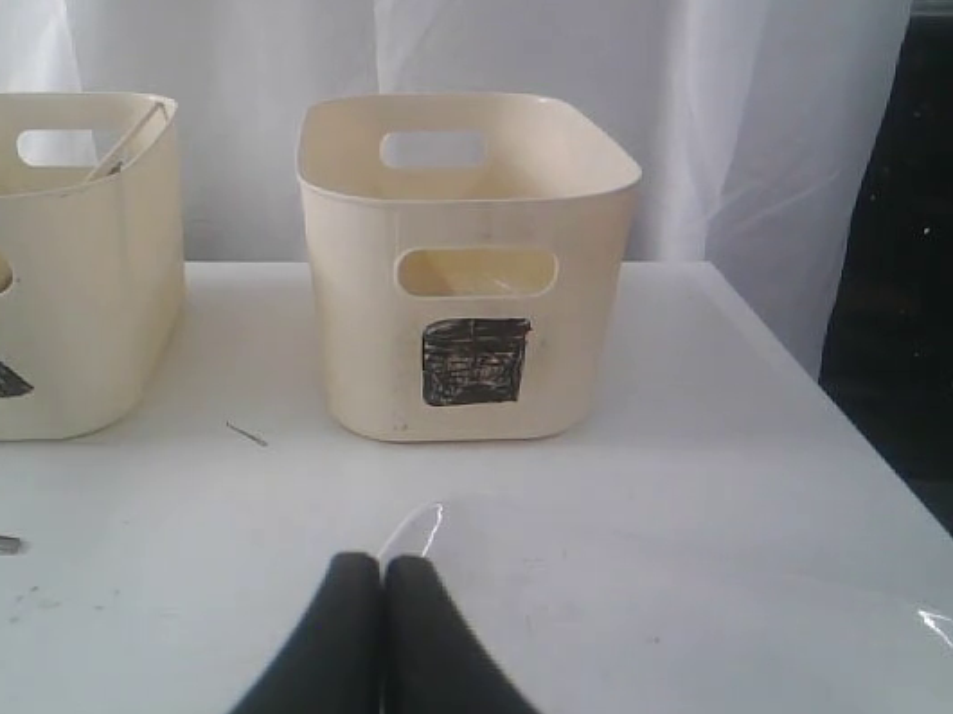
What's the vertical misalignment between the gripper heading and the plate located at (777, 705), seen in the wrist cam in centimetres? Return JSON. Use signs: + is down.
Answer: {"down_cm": 15.5}
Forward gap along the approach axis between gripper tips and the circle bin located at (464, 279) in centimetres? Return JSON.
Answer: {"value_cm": 37.3}
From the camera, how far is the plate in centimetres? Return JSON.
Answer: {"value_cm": 32.7}
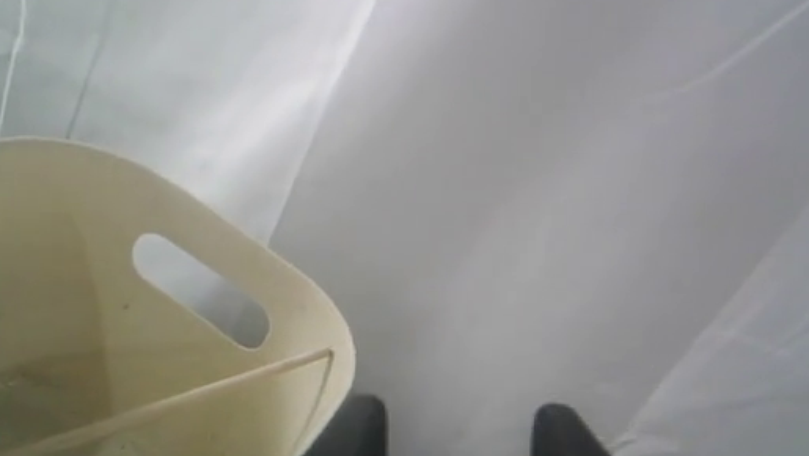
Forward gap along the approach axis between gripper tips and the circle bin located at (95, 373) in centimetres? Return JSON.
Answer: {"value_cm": 24.3}
